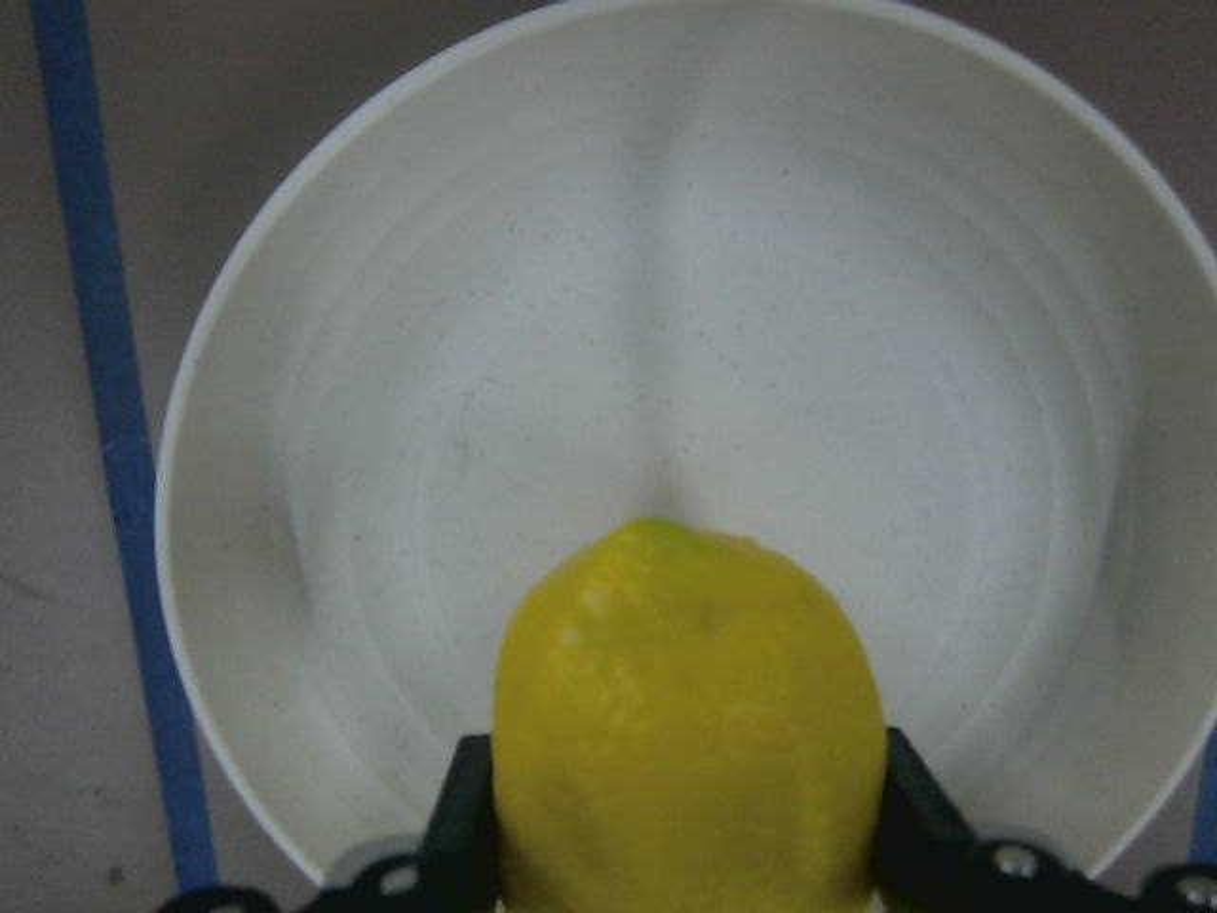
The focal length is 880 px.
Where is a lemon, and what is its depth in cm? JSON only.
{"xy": [691, 750], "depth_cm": 12.1}
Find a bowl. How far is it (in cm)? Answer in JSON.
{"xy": [805, 276], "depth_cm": 16.8}
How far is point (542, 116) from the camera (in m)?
0.151
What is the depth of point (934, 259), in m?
0.165
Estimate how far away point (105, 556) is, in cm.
18.6
